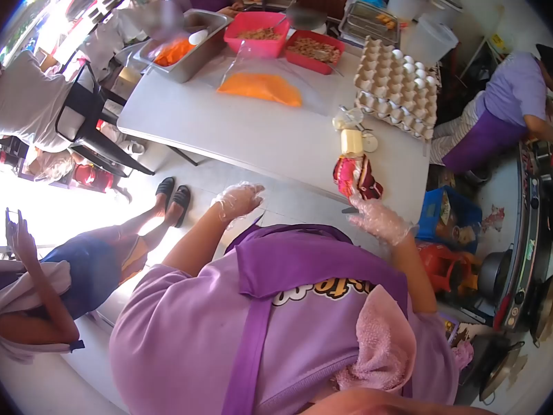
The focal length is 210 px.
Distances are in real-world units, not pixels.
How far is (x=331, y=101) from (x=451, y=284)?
111.1 centimetres

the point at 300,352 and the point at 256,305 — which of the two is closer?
the point at 300,352

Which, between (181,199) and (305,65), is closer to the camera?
(305,65)

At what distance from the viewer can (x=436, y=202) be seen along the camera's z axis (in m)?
1.098

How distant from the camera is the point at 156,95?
0.631 meters

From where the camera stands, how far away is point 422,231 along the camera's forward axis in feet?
4.038

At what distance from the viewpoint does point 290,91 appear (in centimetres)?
59.4

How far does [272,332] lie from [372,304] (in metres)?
0.089

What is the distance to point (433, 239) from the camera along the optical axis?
44.76 inches

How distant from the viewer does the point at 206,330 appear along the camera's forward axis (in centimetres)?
15.4

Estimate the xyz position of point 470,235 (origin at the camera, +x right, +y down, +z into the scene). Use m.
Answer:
(1.477, 0.203, 1.091)

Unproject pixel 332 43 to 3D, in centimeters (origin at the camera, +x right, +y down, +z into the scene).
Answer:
(21.2, -63.5, 61.4)

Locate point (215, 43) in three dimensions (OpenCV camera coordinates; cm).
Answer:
(-22.8, -60.5, 58.2)

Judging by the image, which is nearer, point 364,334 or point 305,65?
point 364,334

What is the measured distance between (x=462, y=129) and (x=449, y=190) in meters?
0.529

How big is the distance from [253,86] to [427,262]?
3.854ft

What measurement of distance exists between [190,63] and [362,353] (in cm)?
84.2

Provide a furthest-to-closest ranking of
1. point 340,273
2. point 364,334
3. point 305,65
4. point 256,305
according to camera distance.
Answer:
point 305,65, point 340,273, point 256,305, point 364,334

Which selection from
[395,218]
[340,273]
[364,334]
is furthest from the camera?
[395,218]

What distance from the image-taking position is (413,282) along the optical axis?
33.0 cm

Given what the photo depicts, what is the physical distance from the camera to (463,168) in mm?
1001

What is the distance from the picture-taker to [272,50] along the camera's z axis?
1.883ft

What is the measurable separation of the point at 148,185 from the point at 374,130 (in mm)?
1483
